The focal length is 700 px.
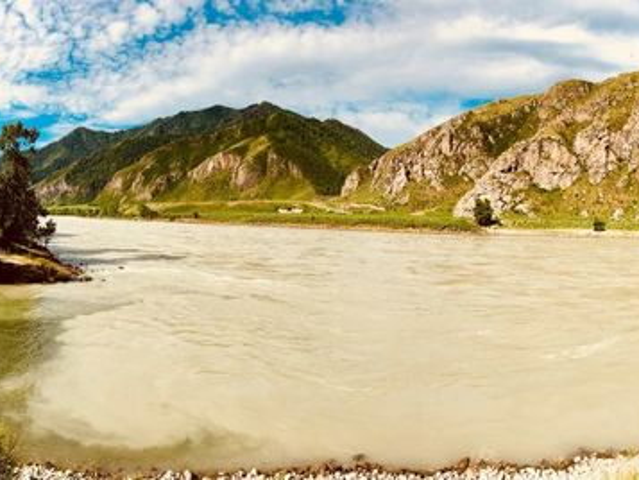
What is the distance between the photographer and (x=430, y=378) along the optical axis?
24.7 meters

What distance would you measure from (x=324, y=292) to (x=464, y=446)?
31.6 metres

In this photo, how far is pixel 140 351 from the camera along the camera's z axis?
30.4 metres

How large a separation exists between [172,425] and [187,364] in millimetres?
7508

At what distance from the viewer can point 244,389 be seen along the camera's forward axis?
78.2 feet

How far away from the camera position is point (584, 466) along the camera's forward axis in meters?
15.7

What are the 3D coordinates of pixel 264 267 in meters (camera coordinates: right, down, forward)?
(-5.06, 2.71, 69.35)

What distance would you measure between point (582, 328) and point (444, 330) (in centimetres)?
680

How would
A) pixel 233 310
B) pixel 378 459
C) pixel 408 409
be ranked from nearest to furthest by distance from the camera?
pixel 378 459, pixel 408 409, pixel 233 310

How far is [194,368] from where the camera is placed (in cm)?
2720

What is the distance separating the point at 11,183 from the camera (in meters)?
72.2

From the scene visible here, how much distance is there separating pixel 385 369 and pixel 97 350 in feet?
42.0

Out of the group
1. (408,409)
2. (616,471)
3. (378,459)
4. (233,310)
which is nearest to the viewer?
(616,471)

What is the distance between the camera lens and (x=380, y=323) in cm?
3647

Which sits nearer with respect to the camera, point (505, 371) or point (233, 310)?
point (505, 371)

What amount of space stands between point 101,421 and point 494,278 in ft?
142

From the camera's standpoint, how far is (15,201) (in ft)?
237

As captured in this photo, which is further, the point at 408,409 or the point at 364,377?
the point at 364,377

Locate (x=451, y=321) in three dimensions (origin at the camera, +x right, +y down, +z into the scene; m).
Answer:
(7.11, 4.32, 36.62)

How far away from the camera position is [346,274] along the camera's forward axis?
6234 cm

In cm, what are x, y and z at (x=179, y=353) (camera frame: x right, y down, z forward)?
(-557, 467, 2976)

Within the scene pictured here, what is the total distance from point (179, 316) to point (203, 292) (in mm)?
10045
